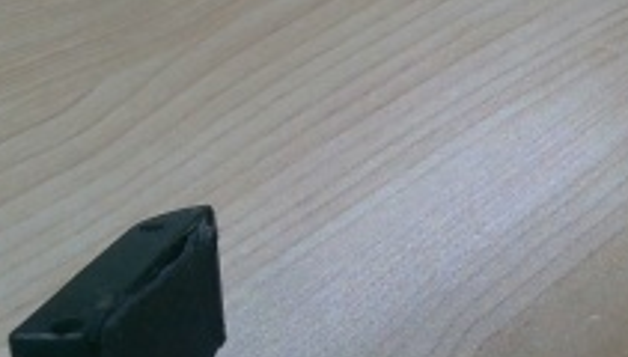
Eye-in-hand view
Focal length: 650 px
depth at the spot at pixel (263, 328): 139 millimeters.
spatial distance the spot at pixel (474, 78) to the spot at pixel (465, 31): 19 millimeters.
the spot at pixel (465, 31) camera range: 187 millimeters.
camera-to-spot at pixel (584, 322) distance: 131 millimeters.
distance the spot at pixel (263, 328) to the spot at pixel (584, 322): 69 millimeters.
